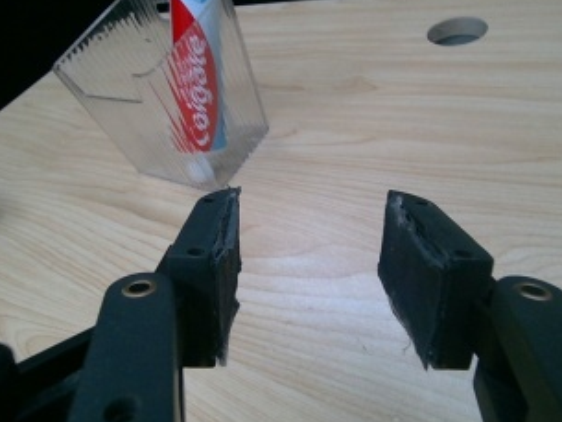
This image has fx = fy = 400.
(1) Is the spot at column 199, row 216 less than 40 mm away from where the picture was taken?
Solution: No.
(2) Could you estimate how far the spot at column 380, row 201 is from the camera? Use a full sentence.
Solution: The camera's distance to the spot at column 380, row 201 comes out to 254 mm.
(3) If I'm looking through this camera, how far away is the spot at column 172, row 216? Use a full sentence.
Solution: The spot at column 172, row 216 lies at roughly 300 mm from the camera.
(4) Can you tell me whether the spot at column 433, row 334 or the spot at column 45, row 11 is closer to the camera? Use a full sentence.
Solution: Comparing how far the spot at column 433, row 334 and the spot at column 45, row 11 are from the camera, the nearer is the spot at column 433, row 334.
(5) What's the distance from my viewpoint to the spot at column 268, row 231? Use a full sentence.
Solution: The z-distance from the camera to the spot at column 268, row 231 is 264 mm.
